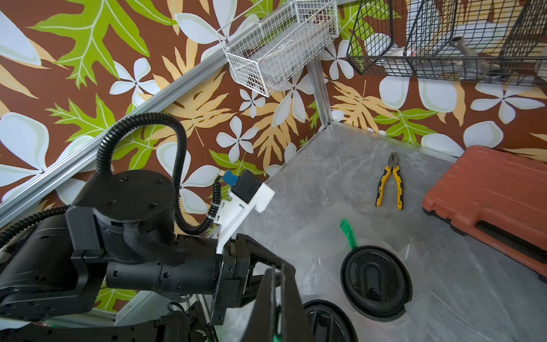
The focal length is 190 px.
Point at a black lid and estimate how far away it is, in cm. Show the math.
Location: (377, 285)
Opposite edges: (360, 312), (391, 253)
Span in the image = √((391 − 360)² + (312 − 253)²) = 67 px
Actual span ≈ 8.5 cm
Distance = focal length × actual span ÷ span in the image = 190 × 8.5 ÷ 67 = 24.1 cm
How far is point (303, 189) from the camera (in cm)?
63.6
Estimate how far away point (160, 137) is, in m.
0.51
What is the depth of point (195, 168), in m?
0.60
